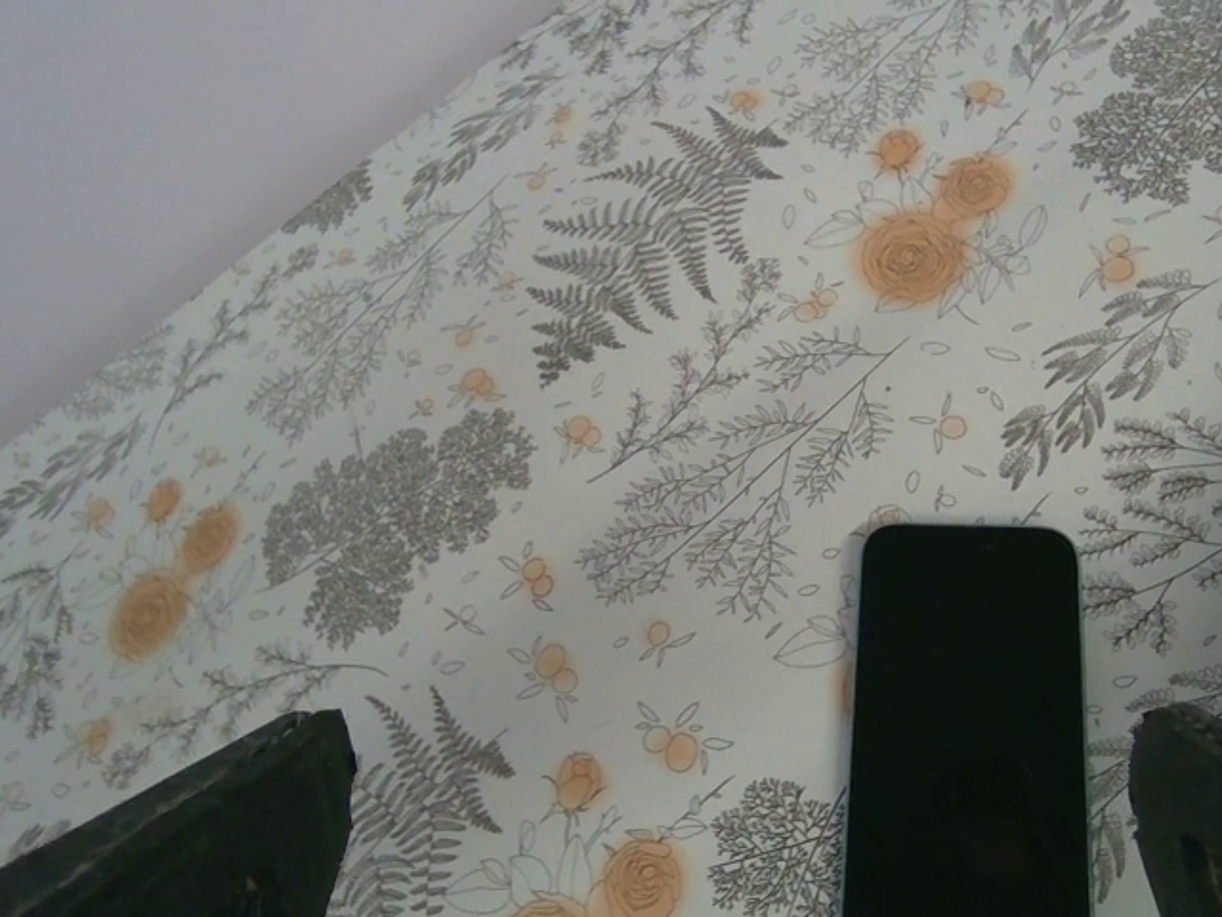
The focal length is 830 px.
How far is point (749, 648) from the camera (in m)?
0.292
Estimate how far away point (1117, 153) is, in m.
0.330
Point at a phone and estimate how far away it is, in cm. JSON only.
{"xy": [969, 807], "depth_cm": 24.9}
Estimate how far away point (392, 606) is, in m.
0.334
